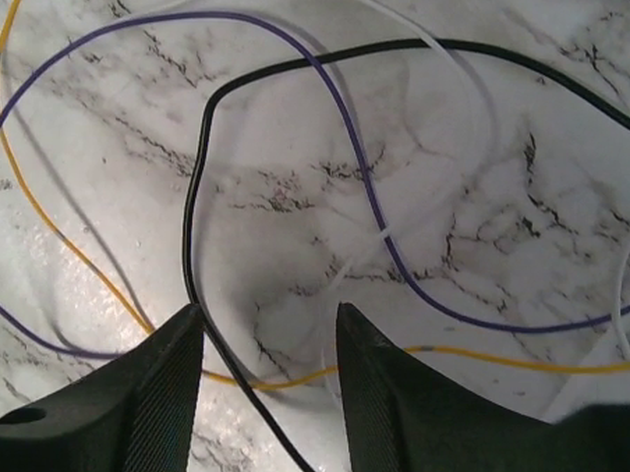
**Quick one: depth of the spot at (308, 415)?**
About 16.8 centimetres.

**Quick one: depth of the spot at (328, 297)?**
About 16.5 centimetres.

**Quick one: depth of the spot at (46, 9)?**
About 16.4 centimetres.

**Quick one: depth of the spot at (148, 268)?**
About 16.8 centimetres.

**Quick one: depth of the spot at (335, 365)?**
About 16.6 centimetres.

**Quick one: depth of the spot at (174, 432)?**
About 9.9 centimetres.

